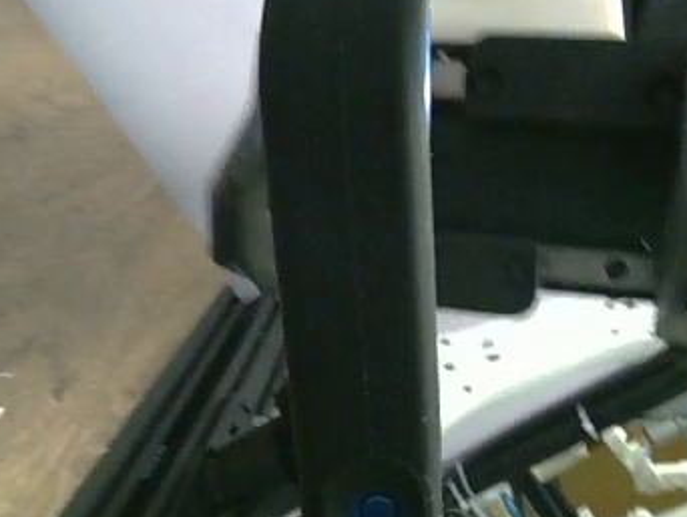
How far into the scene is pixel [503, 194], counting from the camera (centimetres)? approximately 19.6 centimetres
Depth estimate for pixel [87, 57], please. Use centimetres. approximately 77.0 centimetres
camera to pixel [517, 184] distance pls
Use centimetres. approximately 19.5 centimetres
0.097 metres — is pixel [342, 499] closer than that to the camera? yes
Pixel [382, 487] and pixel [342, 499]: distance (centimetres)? approximately 0.4 centimetres
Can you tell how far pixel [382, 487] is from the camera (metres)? approximately 0.063 metres
